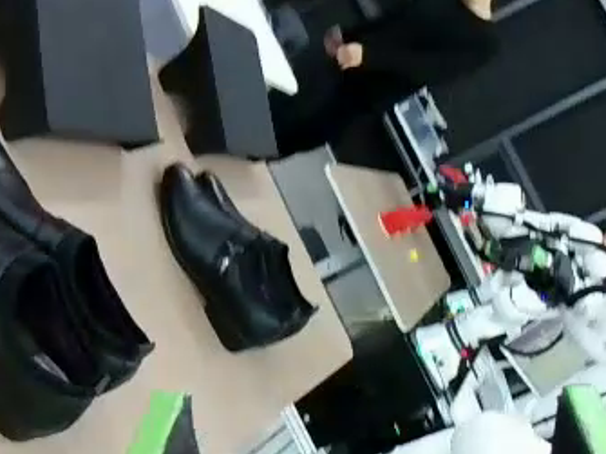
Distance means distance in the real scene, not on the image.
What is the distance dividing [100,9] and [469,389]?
1961mm

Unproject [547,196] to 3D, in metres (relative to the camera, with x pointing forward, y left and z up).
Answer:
(4.282, -1.670, 0.212)

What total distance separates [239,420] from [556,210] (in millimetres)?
3931

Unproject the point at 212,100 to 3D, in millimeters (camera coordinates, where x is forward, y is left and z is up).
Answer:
(1003, 143, 196)

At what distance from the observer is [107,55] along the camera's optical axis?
0.727 m

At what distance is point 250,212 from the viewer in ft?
3.621

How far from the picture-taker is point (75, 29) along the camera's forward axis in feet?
2.215

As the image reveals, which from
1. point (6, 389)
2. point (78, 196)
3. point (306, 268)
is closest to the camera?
point (6, 389)

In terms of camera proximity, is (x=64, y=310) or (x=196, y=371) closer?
(x=64, y=310)

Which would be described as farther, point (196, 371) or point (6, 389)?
point (196, 371)

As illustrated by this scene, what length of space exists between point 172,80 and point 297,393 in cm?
52.8

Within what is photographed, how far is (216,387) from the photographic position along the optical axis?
0.774 meters

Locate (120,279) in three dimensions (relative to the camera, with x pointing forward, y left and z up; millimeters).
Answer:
(712, 204, -58)

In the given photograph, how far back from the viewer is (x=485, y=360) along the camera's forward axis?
2579mm

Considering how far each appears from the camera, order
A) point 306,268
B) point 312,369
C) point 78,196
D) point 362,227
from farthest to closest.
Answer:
point 362,227 > point 306,268 > point 312,369 > point 78,196

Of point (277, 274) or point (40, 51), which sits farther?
point (277, 274)

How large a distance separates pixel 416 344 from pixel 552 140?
2758 millimetres

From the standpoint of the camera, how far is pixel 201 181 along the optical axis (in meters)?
0.936

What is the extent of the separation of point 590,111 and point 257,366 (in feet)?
12.991

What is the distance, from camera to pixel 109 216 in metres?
0.750

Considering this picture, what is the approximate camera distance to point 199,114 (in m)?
1.014

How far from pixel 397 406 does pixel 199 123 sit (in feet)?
4.598

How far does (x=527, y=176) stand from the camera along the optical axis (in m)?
4.344
